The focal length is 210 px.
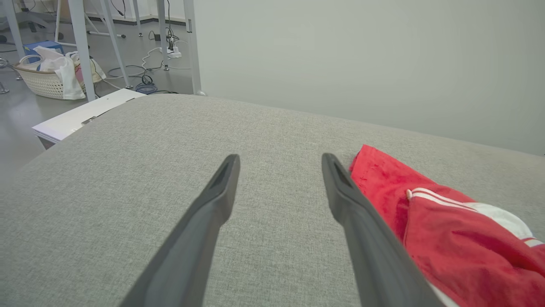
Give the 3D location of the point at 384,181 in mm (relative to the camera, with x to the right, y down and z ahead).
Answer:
(132, 41, 242)

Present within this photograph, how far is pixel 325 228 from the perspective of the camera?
0.680ft

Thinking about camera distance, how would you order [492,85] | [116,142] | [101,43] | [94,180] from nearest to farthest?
[94,180]
[116,142]
[492,85]
[101,43]

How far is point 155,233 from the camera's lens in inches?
7.40

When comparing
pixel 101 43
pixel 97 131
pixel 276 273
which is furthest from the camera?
pixel 101 43

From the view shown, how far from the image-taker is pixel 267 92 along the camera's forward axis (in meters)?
0.657

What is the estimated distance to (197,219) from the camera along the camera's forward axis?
0.070 m

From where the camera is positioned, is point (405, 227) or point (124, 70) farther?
point (124, 70)

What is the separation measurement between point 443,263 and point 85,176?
14.33 inches

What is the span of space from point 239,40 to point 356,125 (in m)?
0.403

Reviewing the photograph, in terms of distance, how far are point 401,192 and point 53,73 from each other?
4.576ft

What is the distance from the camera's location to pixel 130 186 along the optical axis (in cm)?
22.4

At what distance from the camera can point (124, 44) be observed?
1.809 m

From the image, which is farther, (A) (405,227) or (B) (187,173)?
(B) (187,173)

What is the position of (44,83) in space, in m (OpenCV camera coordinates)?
(-1.086, -0.297, 0.935)

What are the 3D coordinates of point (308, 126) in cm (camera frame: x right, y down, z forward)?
(6.4, -3.4, 36.6)

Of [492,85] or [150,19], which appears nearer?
[492,85]

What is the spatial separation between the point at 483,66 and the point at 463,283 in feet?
1.983

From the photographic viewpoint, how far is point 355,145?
12.90 inches

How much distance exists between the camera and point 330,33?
1.727ft

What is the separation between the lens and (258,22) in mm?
544

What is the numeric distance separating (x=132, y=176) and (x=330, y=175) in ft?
0.777

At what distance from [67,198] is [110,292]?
121 millimetres
